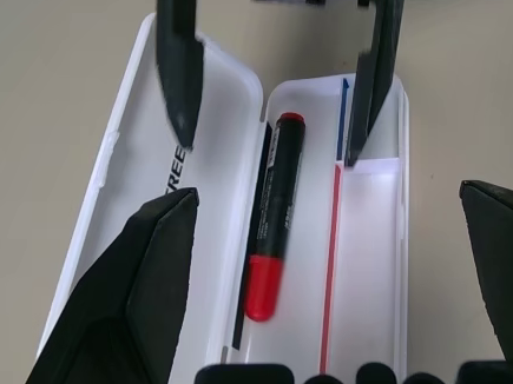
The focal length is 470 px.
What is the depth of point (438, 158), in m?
0.264
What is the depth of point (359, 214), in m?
0.256
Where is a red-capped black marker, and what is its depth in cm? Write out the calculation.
Pixel: (273, 217)
Edge pixels: (255, 320), (290, 114)
Size in pixels = √((290 − 255)² + (320 − 114)²) = 209 px
Physical size ≈ 12.4 cm
Distance = focal length × physical size ÷ size in pixels = 470 × 12.4 ÷ 209 = 27.9 cm
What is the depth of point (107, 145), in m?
0.210
